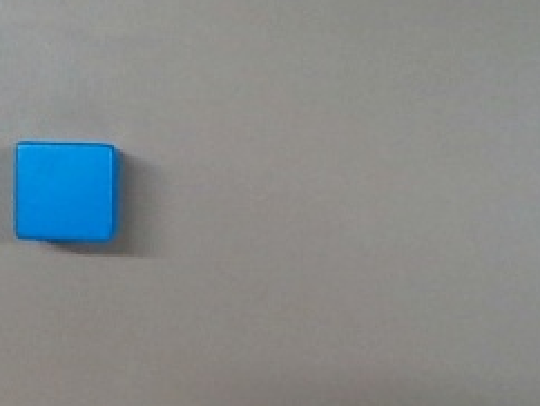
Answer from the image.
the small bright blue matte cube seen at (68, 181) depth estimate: 17.1 in
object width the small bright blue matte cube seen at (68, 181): 2.0 in
